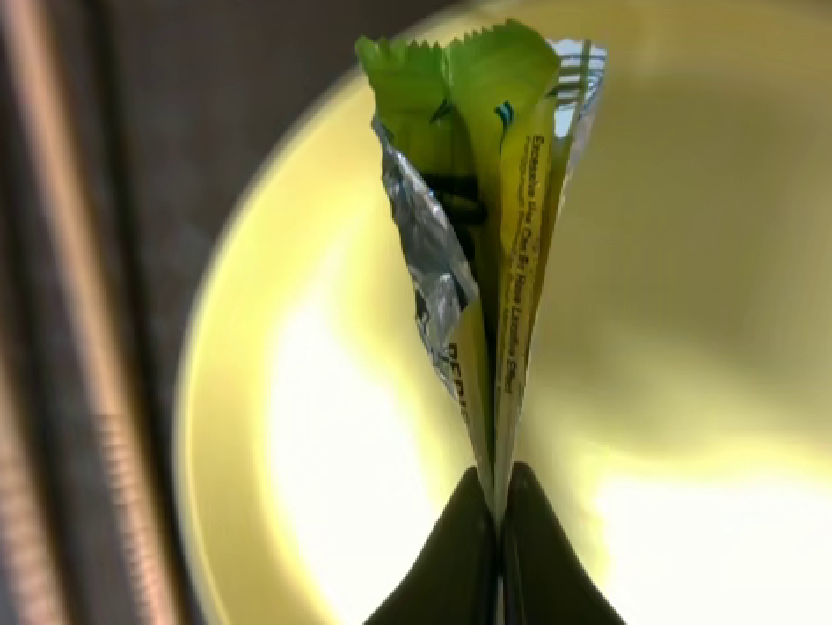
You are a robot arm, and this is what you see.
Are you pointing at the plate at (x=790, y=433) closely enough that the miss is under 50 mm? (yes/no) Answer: no
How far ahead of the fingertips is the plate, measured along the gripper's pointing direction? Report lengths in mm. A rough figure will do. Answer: about 23 mm
